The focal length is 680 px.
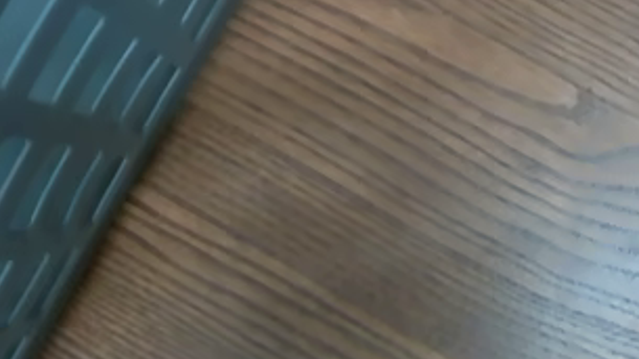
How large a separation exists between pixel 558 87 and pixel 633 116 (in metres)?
0.03

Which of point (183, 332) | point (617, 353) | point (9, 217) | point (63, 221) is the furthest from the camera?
point (183, 332)

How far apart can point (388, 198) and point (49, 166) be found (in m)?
0.13

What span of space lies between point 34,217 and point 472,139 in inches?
6.35

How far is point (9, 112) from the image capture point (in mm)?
170

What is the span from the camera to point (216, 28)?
0.28m

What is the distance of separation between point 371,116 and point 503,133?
0.06 meters

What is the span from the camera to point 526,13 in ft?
0.91

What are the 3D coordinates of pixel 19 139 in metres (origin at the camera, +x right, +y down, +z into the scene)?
(-0.072, -0.009, 0.180)

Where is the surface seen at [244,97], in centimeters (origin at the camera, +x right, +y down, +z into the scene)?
(-3.0, -3.3, 29.6)

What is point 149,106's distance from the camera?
243mm

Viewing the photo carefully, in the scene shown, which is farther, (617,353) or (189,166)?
(189,166)

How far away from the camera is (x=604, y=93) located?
26.9 cm

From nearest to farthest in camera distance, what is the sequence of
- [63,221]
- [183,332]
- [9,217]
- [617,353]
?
[9,217] → [63,221] → [617,353] → [183,332]

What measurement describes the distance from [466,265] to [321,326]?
65mm

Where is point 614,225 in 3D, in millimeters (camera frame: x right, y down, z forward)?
(121, 18, 263)

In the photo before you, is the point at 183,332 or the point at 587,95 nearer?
the point at 587,95

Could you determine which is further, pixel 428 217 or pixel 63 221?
pixel 428 217

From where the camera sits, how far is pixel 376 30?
0.947 feet

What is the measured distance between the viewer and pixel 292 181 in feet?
0.95

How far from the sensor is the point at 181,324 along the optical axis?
0.29 meters

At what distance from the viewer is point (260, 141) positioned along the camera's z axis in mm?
293

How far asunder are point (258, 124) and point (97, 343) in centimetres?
11.4
